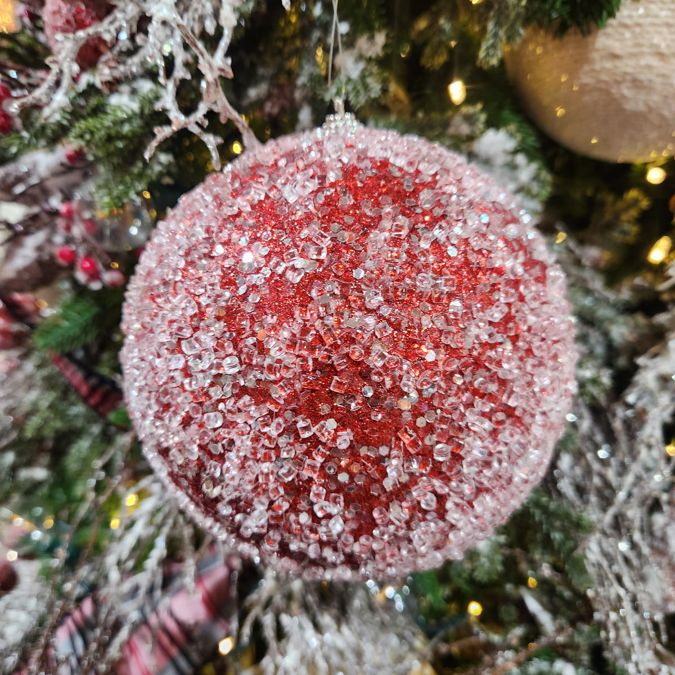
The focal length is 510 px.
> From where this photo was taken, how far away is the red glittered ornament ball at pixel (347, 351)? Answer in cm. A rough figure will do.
13
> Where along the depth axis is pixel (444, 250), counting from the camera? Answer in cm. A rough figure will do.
13
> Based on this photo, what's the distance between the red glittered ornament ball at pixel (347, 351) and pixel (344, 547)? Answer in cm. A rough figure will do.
6
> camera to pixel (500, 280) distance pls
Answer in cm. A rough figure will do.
14
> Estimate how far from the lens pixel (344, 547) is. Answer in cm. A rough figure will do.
14
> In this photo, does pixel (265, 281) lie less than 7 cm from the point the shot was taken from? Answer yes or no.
no
